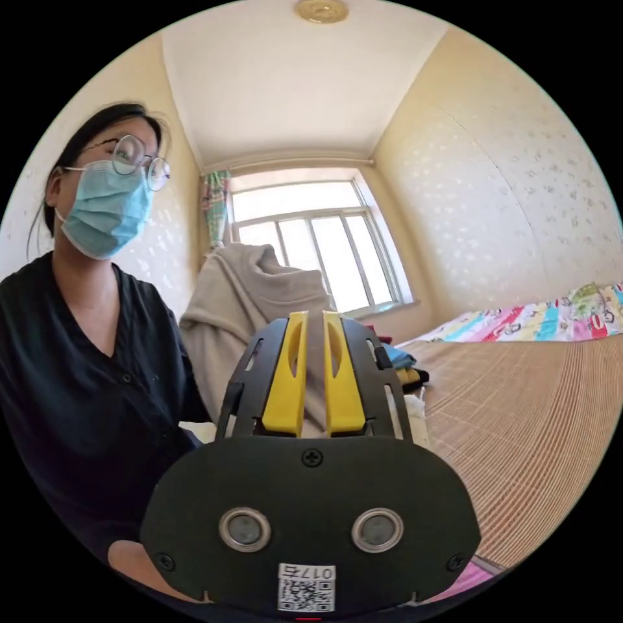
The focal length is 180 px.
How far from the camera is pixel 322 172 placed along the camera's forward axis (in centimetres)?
205.2

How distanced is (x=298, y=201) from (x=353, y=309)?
1.561m

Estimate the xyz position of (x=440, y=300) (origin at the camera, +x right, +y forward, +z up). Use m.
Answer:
(1.495, 1.783, 0.197)

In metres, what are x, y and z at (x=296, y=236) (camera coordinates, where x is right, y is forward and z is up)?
(-0.163, 2.047, 0.962)

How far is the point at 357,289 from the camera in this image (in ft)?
6.721

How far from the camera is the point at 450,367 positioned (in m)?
0.644

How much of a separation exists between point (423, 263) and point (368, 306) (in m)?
0.873

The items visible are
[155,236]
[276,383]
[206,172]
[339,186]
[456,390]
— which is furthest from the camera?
[339,186]

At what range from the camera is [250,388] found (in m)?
0.071

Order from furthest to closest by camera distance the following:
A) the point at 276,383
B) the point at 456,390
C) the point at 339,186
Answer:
the point at 339,186 → the point at 456,390 → the point at 276,383

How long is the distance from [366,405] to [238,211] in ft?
8.267

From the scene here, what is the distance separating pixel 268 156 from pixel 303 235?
1.200 meters

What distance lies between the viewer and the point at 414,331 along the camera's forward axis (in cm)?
180.8

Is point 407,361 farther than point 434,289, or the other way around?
point 434,289

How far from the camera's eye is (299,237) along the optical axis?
2048 millimetres

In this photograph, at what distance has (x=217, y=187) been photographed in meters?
1.627

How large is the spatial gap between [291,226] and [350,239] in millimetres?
747

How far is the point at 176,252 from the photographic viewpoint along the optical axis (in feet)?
3.869

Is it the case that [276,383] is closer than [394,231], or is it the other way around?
[276,383]

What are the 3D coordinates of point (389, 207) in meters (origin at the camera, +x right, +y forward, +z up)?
(1.018, 1.969, 1.402)

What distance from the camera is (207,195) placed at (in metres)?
1.631

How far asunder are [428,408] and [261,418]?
1.944 ft
